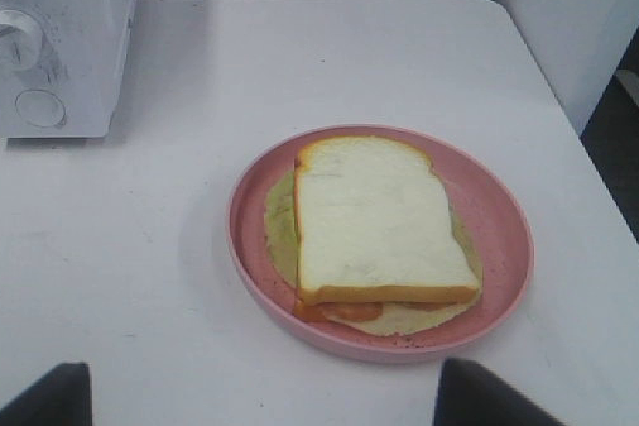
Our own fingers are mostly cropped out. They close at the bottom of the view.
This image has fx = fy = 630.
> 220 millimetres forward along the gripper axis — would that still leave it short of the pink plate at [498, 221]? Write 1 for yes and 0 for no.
1
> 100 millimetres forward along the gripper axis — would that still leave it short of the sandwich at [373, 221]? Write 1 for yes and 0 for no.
1
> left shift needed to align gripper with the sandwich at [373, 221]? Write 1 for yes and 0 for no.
0
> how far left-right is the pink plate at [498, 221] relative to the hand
right 0.176 metres
